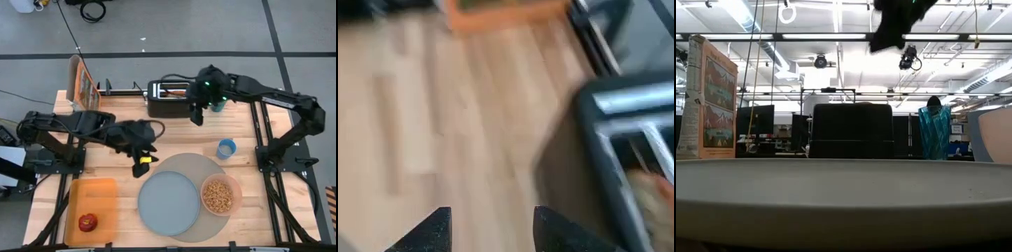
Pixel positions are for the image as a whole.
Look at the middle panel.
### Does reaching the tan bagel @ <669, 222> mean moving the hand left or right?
Hmm, right.

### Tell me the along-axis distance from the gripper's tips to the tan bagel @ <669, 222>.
Still 88mm.

